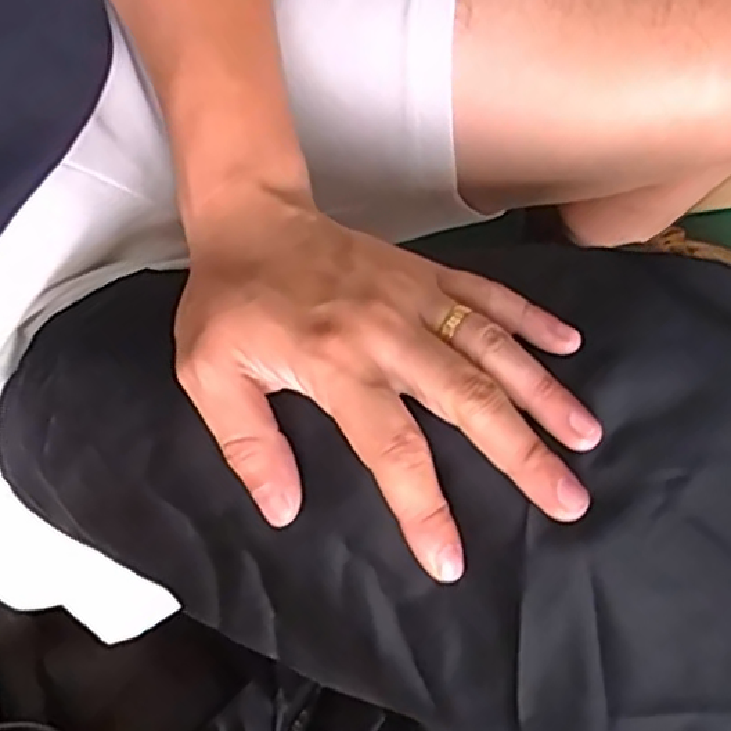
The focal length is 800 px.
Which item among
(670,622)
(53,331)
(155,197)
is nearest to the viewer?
(670,622)

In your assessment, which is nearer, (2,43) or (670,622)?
(670,622)

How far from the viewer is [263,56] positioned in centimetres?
35.1

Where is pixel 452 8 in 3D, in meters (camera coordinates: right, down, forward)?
(0.043, -0.172, 0.378)

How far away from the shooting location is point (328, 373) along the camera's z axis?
0.946 ft

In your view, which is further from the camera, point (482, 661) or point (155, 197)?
point (155, 197)

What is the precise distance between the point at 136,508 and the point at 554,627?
6.77 inches

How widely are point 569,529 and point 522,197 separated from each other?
22.8 cm

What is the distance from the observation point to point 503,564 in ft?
0.93

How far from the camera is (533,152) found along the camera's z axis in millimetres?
398

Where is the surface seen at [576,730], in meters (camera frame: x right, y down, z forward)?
(0.073, 0.125, 0.268)

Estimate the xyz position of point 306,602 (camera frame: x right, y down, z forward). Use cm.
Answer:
(-2.1, 9.1, 31.6)

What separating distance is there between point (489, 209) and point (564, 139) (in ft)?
0.28

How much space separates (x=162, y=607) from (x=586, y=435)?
0.27m

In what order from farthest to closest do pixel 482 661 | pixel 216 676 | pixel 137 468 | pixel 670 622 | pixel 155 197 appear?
pixel 216 676
pixel 155 197
pixel 137 468
pixel 482 661
pixel 670 622

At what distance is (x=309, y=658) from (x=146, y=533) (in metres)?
0.08

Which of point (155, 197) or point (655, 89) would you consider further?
point (155, 197)

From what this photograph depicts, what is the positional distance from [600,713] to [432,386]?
12.6 centimetres

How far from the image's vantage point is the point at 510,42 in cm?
37.0

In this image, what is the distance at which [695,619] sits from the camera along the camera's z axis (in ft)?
0.84

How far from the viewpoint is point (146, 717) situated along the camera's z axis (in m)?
0.67

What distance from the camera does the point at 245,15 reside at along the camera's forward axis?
34.9 cm

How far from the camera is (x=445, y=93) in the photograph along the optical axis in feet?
1.28
